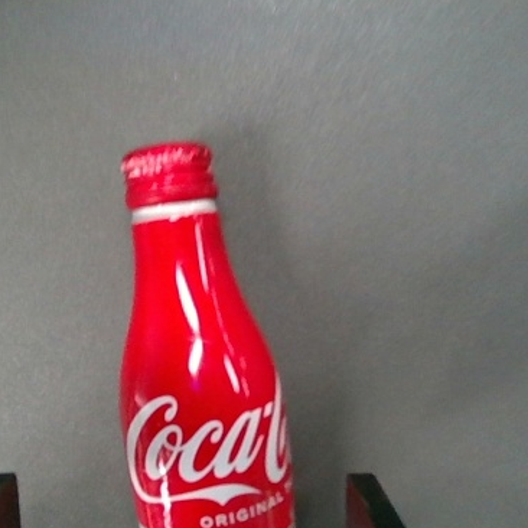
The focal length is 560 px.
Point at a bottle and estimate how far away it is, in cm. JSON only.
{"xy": [208, 437], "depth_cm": 14.6}
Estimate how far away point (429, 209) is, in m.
0.193
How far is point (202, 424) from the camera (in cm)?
14.7
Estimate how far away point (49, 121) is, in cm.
20.2
